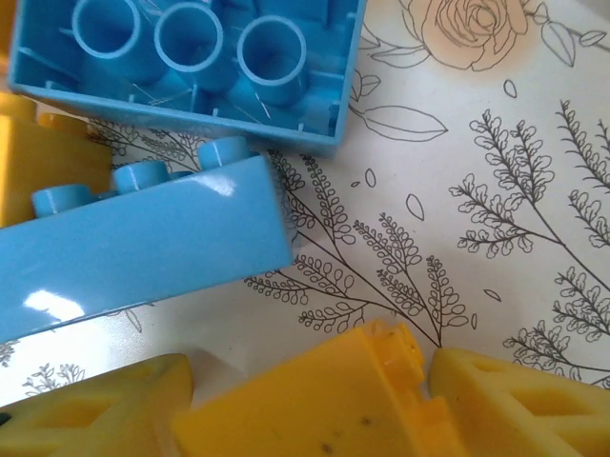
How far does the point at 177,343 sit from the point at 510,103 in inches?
4.03

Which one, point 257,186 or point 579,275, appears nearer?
point 257,186

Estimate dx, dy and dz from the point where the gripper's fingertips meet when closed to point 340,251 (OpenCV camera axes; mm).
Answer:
(7, -30, -1)

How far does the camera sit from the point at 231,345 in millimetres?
94

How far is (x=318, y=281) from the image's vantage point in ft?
0.305

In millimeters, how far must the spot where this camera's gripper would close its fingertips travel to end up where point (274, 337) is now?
13

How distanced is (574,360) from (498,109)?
6.6 centimetres

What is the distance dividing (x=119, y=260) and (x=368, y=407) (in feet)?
0.158

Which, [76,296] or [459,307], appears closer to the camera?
[76,296]

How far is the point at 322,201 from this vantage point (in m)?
0.092

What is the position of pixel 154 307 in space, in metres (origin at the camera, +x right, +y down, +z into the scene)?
(-0.039, 0.020, 0.094)

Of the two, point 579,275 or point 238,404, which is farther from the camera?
point 579,275

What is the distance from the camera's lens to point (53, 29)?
0.077 meters

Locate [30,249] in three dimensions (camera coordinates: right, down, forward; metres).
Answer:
(-0.047, 0.004, 0.063)

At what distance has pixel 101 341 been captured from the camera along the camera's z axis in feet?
0.312

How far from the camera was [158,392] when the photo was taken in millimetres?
74

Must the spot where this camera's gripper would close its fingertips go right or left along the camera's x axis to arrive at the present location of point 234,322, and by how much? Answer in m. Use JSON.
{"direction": "left", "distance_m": 0.020}

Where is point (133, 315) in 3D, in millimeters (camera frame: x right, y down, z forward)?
(-44, 22, 95)

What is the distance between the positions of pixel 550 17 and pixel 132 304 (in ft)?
0.368

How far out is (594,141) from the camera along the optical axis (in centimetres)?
9.0

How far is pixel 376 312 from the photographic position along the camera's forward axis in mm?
93

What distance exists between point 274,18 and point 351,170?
0.037 metres

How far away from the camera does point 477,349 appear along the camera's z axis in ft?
0.305

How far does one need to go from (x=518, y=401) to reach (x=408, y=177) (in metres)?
0.052
